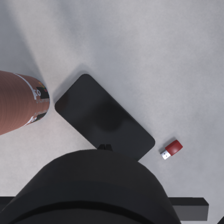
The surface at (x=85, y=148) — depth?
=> 22.9 cm
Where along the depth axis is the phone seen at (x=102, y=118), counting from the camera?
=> 21.3 cm
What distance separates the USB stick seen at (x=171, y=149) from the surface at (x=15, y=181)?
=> 27.5 cm
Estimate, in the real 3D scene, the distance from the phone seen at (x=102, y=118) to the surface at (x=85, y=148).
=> 6.1 cm
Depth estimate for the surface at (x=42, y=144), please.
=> 22.8 cm
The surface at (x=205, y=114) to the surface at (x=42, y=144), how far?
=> 27.2 cm
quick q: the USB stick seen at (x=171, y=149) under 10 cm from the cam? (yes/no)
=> No
